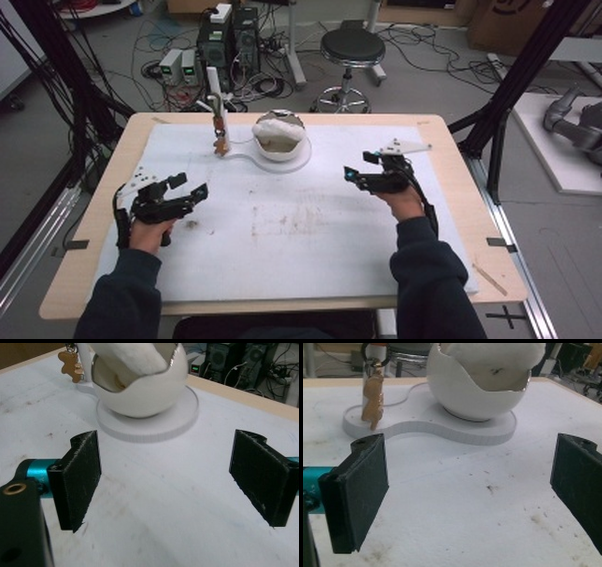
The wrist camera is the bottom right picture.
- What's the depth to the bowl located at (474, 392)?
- approximately 10.7 in
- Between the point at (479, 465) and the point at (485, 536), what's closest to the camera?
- the point at (485, 536)
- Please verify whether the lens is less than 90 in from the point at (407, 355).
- yep
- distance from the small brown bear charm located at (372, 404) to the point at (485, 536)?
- approximately 6.9 in
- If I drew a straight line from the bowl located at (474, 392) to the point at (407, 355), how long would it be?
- approximately 34.8 in
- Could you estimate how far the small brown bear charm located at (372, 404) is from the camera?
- approximately 10.0 in
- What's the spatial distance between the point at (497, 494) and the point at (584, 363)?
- approximately 167.5 in
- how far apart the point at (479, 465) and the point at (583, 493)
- approximately 7.4 in
